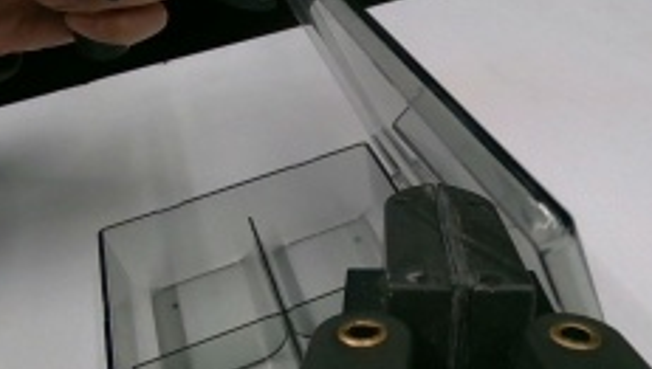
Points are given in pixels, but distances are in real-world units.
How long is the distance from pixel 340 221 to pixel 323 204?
0.016 m

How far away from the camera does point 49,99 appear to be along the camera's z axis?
46.7 centimetres

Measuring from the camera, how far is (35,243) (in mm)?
340

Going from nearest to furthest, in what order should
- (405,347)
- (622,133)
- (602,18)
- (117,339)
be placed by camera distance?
(405,347) → (117,339) → (622,133) → (602,18)

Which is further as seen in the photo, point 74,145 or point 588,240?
point 74,145

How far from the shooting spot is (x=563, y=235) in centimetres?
7.9

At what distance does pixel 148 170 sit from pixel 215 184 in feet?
0.163

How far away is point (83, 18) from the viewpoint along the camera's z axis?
261mm

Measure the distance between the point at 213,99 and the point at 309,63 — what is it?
0.239ft

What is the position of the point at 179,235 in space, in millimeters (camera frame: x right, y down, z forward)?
(-64, 23, 277)

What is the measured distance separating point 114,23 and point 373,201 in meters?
0.139

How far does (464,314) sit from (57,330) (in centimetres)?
26.1

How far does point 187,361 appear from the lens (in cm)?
24.0

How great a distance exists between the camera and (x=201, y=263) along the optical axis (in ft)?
0.960

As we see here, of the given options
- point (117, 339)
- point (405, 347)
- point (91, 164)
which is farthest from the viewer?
point (91, 164)

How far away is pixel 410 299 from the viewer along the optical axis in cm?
7.5

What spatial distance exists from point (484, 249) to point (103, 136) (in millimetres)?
374

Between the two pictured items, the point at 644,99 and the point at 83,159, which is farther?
the point at 83,159

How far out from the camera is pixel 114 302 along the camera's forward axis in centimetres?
24.2

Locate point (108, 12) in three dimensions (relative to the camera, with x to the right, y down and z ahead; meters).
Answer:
(-0.089, -0.071, 0.260)

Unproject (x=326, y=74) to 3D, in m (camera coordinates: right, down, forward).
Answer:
(0.001, -0.076, 0.426)

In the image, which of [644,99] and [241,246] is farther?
[644,99]

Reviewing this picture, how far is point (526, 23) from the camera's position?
43.8 cm
